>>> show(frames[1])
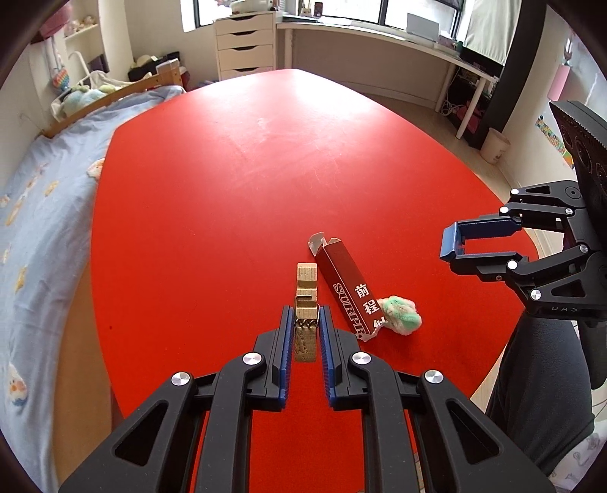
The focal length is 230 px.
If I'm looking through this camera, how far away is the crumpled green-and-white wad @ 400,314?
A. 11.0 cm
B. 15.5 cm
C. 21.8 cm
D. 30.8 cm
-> B
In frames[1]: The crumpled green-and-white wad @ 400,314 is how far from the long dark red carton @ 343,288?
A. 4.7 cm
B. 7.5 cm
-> A
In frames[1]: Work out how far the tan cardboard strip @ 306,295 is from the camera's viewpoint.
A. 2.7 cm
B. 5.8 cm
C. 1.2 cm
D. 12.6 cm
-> D
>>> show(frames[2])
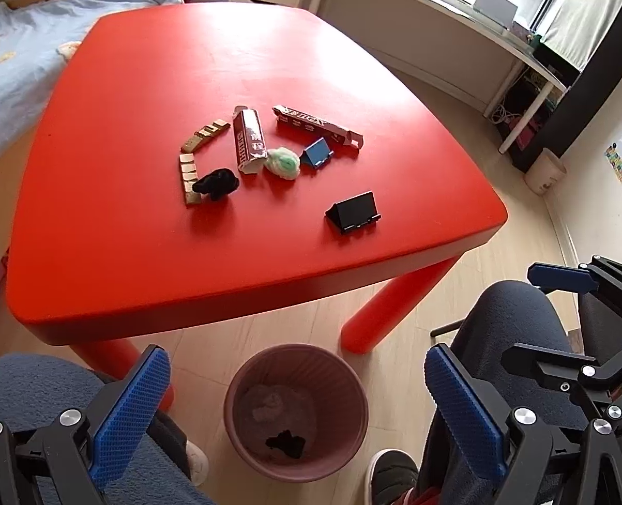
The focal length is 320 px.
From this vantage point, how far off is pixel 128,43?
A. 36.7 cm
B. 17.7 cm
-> A
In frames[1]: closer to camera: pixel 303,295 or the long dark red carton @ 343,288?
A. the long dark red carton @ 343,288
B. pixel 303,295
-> B
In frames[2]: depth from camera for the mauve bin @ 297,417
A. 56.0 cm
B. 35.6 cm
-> A
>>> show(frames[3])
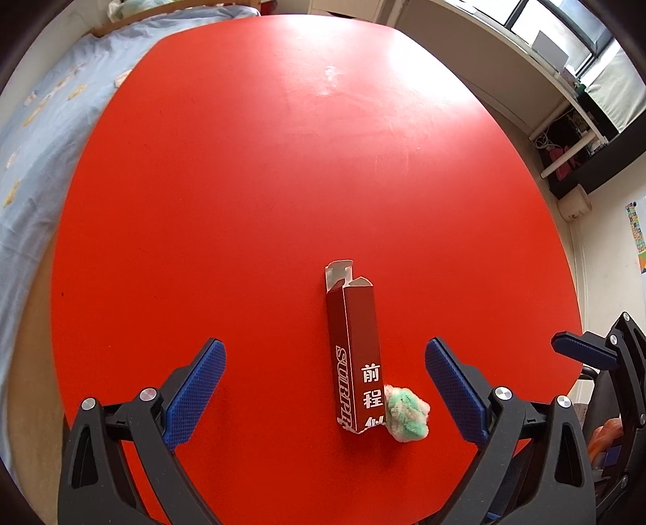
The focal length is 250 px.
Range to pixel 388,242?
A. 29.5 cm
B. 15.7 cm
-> B
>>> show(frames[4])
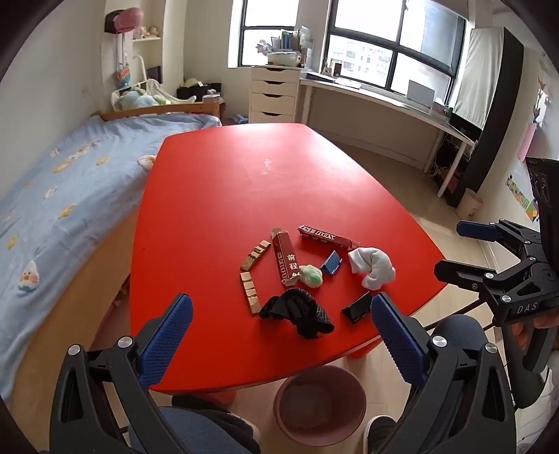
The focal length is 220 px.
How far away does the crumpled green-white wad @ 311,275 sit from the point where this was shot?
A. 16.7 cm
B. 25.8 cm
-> B
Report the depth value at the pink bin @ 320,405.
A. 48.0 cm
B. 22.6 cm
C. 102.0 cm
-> A
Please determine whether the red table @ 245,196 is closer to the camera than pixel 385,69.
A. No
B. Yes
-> B
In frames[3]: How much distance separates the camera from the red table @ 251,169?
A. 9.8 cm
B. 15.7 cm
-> B
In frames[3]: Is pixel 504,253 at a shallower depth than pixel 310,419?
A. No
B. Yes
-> A
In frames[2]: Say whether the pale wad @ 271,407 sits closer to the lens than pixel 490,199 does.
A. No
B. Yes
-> A
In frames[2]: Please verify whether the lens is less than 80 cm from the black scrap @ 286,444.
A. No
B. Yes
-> B
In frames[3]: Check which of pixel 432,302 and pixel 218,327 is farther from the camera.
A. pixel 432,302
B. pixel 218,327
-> A
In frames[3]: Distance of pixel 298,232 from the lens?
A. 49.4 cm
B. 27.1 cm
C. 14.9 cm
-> C
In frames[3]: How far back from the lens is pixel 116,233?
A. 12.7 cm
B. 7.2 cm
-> A
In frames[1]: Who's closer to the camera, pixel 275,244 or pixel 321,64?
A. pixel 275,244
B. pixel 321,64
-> A
